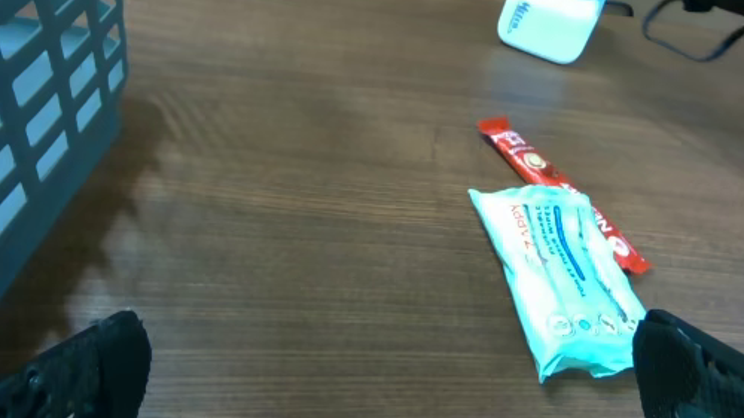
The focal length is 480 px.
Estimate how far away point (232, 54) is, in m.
0.409
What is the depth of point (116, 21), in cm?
27.1
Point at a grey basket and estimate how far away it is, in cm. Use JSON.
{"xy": [24, 58], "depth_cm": 19.1}
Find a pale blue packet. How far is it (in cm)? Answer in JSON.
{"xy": [579, 307], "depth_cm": 25.4}
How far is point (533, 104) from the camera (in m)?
0.433
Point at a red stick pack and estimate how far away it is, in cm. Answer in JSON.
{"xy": [536, 170], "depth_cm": 34.9}
